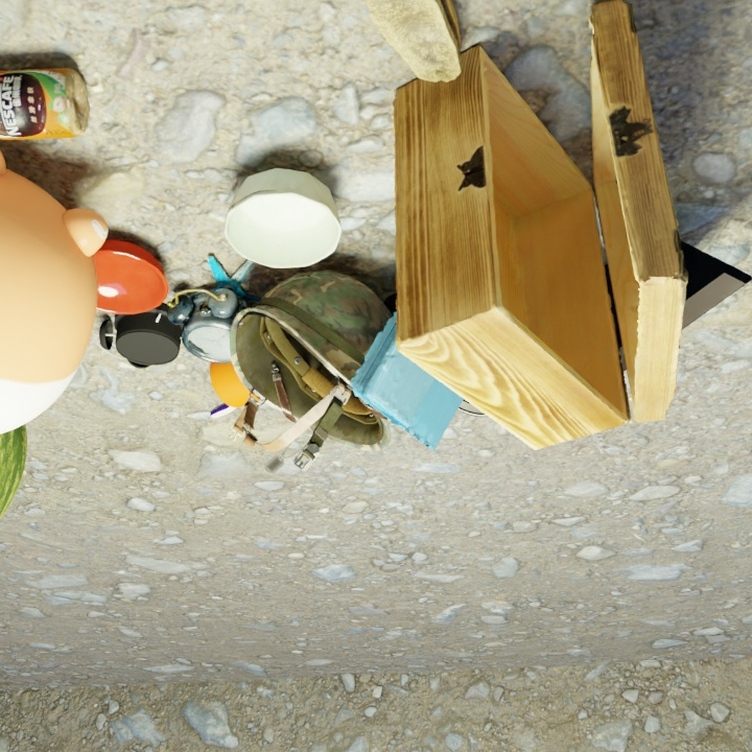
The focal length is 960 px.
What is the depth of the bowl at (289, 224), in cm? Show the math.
Opposite edges: (224, 227), (341, 227)
Actual span ≈ 11.7 cm
Span in pixels = 341 - 224 = 117 px
Distance = focal length × actual span / span in pixels = 960 × 11.7 / 117 = 96.0 cm
